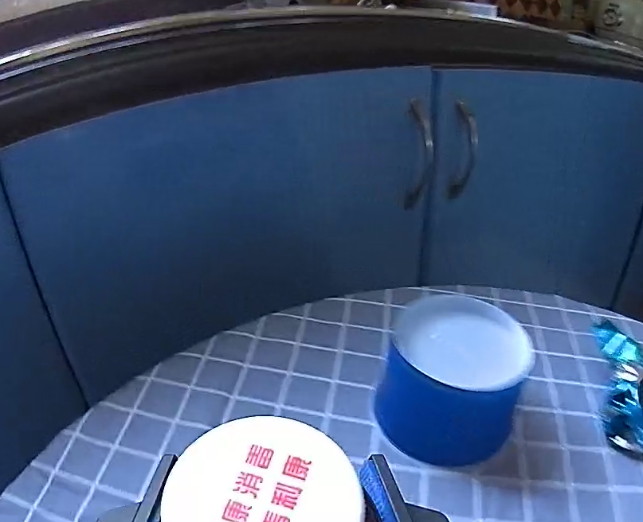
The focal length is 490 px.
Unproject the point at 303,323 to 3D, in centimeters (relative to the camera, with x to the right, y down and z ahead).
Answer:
(-1.2, 4.1, 32.3)

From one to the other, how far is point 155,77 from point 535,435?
319 millimetres

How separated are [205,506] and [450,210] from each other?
509mm

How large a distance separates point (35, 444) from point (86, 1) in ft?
2.26

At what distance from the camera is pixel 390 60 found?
40.4 cm

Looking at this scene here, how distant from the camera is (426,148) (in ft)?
1.52

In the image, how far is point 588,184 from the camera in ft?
2.35

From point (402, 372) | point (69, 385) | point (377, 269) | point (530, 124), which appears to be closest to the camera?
point (402, 372)

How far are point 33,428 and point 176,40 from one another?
0.32 m

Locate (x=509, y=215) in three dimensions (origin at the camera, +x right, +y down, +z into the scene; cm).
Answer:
(24.4, -6.7, 61.0)

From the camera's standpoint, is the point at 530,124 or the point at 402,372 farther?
the point at 530,124

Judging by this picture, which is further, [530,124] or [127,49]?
[530,124]

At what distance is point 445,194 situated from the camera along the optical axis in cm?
51.7

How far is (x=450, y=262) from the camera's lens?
0.58 metres

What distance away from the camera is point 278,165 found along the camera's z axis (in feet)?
1.27

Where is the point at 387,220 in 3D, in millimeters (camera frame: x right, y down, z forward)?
(65, -41, 483)

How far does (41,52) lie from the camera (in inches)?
11.90

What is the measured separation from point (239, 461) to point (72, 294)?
31.1 centimetres

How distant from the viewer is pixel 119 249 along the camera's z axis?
33.7cm

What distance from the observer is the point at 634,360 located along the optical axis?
0.834 ft

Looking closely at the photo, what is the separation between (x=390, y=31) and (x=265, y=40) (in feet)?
0.40

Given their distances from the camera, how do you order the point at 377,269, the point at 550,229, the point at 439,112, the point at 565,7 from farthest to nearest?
1. the point at 565,7
2. the point at 550,229
3. the point at 377,269
4. the point at 439,112

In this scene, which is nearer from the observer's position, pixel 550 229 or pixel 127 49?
pixel 127 49
